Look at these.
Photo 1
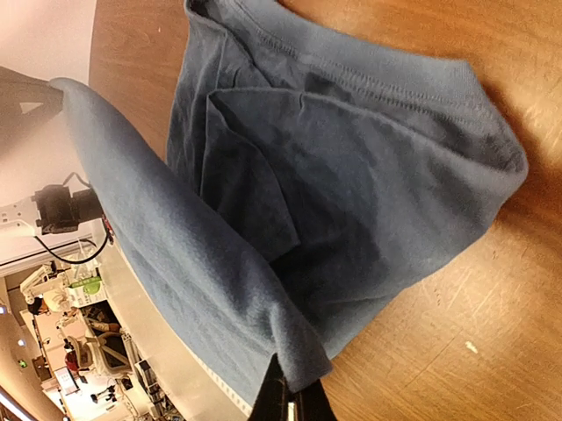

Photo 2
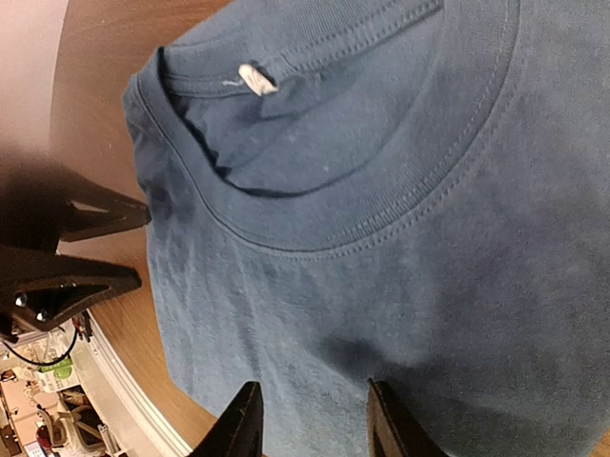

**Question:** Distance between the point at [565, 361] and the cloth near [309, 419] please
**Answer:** Approximately 94 mm.

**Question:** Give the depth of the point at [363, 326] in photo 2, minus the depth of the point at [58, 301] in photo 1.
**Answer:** -2415 mm.

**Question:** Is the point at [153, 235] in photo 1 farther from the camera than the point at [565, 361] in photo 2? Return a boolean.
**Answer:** True

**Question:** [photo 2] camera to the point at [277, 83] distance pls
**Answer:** Approximately 109 mm.

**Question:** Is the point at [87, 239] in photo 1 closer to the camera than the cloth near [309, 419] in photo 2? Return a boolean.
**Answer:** False

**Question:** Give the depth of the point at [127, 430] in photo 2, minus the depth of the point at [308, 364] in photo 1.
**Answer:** 397 mm.

